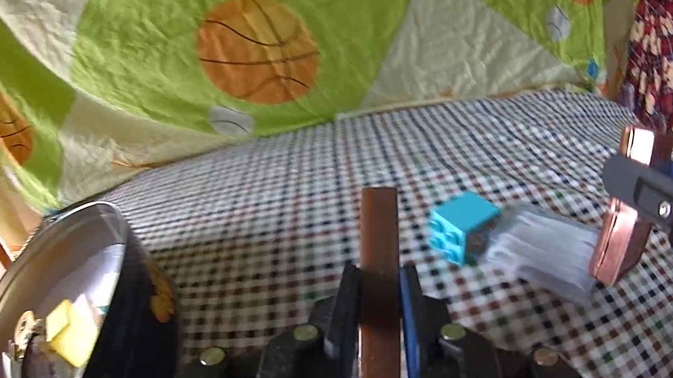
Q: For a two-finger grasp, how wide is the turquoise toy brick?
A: Approximately 4.3 cm.
